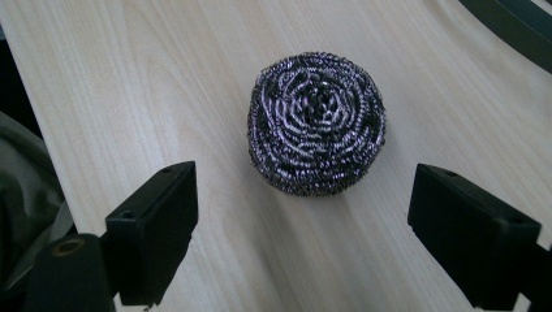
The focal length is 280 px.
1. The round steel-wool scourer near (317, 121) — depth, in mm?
About 107 millimetres.
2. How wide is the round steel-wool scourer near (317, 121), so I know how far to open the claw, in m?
Approximately 0.054 metres.
